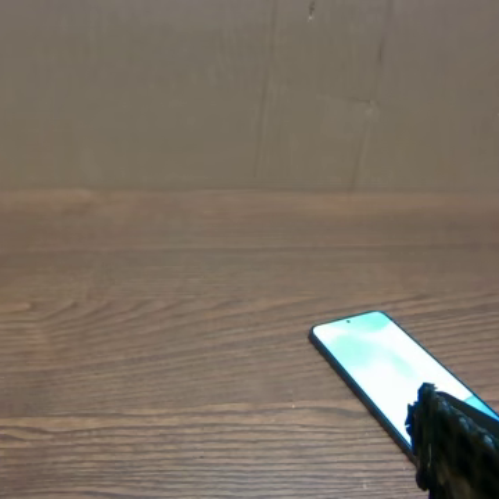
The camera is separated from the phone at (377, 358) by 0.34 meters.
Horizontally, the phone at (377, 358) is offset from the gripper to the right.
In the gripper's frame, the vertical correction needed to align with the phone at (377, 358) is 0.15 meters down.
